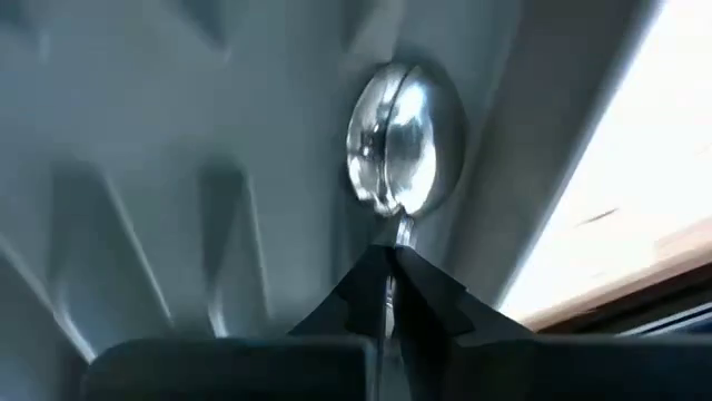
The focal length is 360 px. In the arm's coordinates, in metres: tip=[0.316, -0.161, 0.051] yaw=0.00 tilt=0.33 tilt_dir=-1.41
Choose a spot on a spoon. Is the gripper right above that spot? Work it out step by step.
Spoon: at (392, 150)
Spot straight below the gripper: (376, 173)
Gap right in the picture ~ 0.006 m
Gap up in the picture ~ 0.010 m
Picture right, in the arm's axes = (cos(yaw), sin(yaw)) = (cos(0.00), sin(0.00)) = (1.000, 0.000)
Picture up, in the arm's axes = (-sin(yaw), cos(yaw)) = (0.000, 1.000)
Move = gap right * picture right + gap up * picture up = 0.006 * (1.000, 0.000) + 0.010 * (0.000, 1.000) = (0.006, 0.010) m
New position = tip + move = (0.316, -0.161) + (0.006, 0.010) = (0.322, -0.151) m
Distance to move = sqrt(0.006**2 + 0.010**2) = 0.012 m
Lined up (within 0.02 m)? 0.012 < 0.02, so yes
